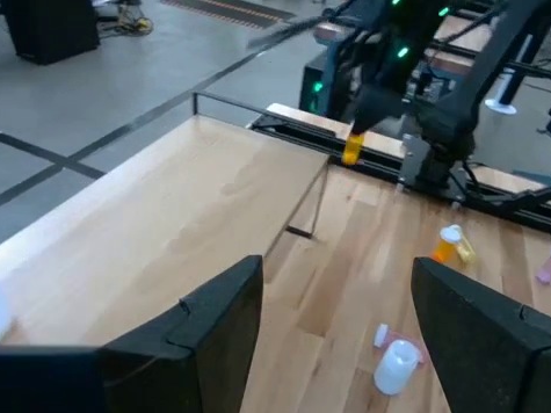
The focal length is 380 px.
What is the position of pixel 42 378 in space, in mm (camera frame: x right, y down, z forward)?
(-21, 16, 36)

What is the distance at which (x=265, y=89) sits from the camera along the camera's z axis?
9.735ft

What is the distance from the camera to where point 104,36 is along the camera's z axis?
11.369 ft

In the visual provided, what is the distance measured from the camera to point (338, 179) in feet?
2.31

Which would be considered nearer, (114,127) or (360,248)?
(360,248)

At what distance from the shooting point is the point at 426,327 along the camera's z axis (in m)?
0.09

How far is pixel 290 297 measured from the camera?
1.589ft

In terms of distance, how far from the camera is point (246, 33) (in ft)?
13.06

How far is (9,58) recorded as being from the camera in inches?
114.82

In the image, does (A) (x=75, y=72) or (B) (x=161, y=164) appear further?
(A) (x=75, y=72)

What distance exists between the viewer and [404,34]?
0.43m

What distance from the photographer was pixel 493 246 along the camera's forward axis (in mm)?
592

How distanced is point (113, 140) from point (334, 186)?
6.224 ft

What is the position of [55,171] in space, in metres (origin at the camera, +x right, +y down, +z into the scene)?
(-1.094, -0.176, 1.974)

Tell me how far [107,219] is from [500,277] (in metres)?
0.53

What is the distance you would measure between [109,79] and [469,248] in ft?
9.52

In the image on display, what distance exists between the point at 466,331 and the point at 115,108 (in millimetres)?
2752

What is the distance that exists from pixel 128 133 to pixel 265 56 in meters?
1.73

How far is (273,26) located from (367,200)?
13.315 feet

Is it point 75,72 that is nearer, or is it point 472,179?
point 472,179

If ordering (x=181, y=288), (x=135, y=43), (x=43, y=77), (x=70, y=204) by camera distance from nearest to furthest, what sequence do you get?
(x=181, y=288), (x=70, y=204), (x=43, y=77), (x=135, y=43)

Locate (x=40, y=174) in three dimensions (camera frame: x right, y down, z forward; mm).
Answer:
(-1149, -156, 1947)

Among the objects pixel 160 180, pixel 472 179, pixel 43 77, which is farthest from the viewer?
pixel 43 77
